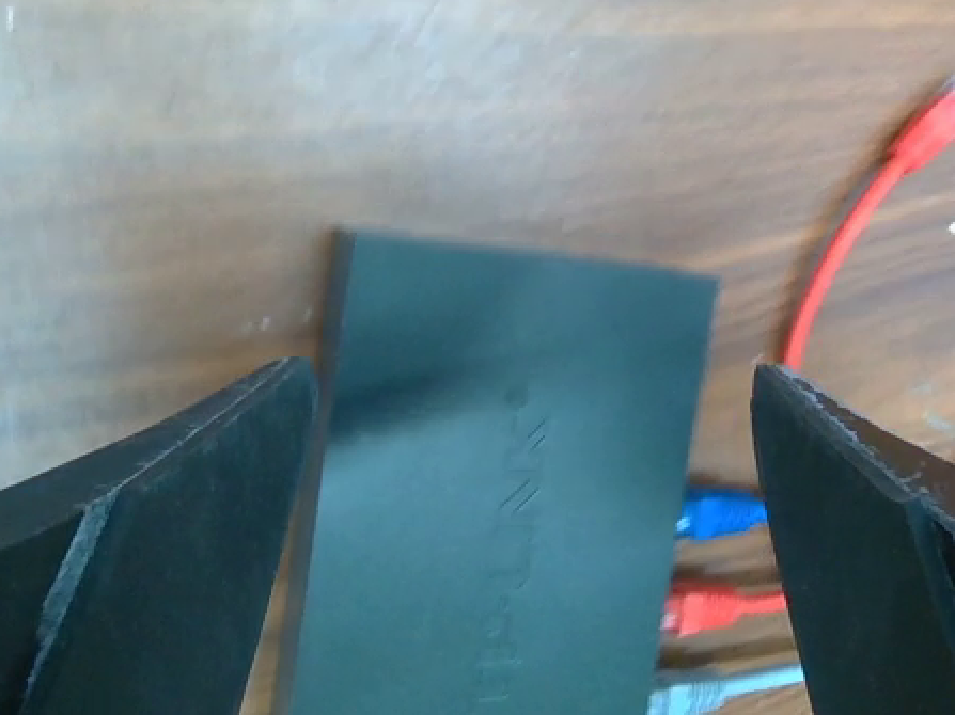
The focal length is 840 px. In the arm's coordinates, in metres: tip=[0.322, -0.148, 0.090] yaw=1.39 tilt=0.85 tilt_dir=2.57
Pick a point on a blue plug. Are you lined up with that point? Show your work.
Blue plug: pixel (723, 515)
Where the gripper would land, going straight down: (449, 331)
Offset right in the image ≈ 0.086 m
Offset up in the image ≈ -0.064 m
Image right, in the arm's axes = (cos(yaw), sin(yaw)) = (cos(1.39), sin(1.39)) = (0.180, 0.984)
Image up, in the arm's axes = (-sin(yaw), cos(yaw)) = (-0.984, 0.180)
Move = offset right × image right + offset up × image up = 0.086 × (0.180, 0.984) + (-0.064) × (-0.984, 0.180) = (0.078, 0.073) m
New position = tip + move = (0.322, -0.148) + (0.078, 0.073) = (0.400, -0.075) m
Length of the move = √(0.078² + 0.073²) = 0.107 m
Lined up (within 0.02 m)? 0.107 ≥ 0.02, so no
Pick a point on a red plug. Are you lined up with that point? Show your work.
Red plug: pixel (716, 605)
Where the gripper would land, going straight down: (449, 331)
Offset right in the image ≈ 0.087 m
Offset up in the image ≈ -0.095 m
Image right, in the arm's axes = (cos(yaw), sin(yaw)) = (cos(1.39), sin(1.39)) = (0.180, 0.984)
Image up, in the arm's axes = (-sin(yaw), cos(yaw)) = (-0.984, 0.180)
Move = offset right × image right + offset up × image up = 0.087 × (0.180, 0.984) + (-0.095) × (-0.984, 0.180) = (0.109, 0.069) m
New position = tip + move = (0.322, -0.148) + (0.109, 0.069) = (0.431, -0.079) m
Length of the move = √(0.109² + 0.069²) = 0.129 m
Lined up (within 0.02 m)? 0.129 ≥ 0.02, so no
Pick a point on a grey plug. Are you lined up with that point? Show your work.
Grey plug: pixel (686, 701)
Where the gripper would land, going straight down: (449, 331)
Offset right in the image ≈ 0.077 m
Offset up in the image ≈ -0.123 m
Image right, in the arm's axes = (cos(yaw), sin(yaw)) = (cos(1.39), sin(1.39)) = (0.180, 0.984)
Image up, in the arm's axes = (-sin(yaw), cos(yaw)) = (-0.984, 0.180)
Move = offset right × image right + offset up × image up = 0.077 × (0.180, 0.984) + (-0.123) × (-0.984, 0.180) = (0.135, 0.054) m
New position = tip + move = (0.322, -0.148) + (0.135, 0.054) = (0.457, -0.094) m
Length of the move = √(0.135² + 0.054²) = 0.145 m
Lined up (within 0.02 m)? 0.145 ≥ 0.02, so no
